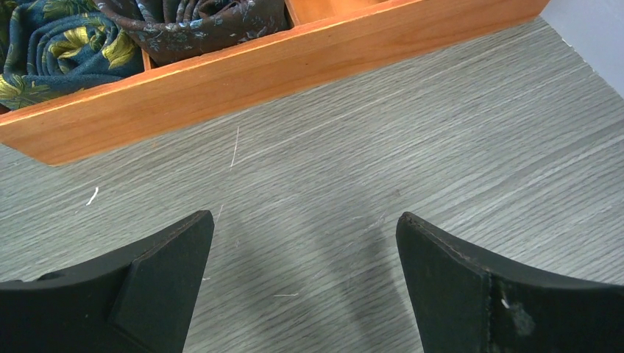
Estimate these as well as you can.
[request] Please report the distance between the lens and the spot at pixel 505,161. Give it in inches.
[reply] ~7.6 in
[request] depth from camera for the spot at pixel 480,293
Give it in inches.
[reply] ~3.0 in
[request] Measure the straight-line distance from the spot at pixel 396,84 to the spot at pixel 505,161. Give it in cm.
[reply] ~8.4 cm
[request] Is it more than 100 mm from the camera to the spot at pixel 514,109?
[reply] yes
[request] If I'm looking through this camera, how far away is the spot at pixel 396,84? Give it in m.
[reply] ~0.216 m
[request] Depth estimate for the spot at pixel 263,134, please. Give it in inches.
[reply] ~8.1 in
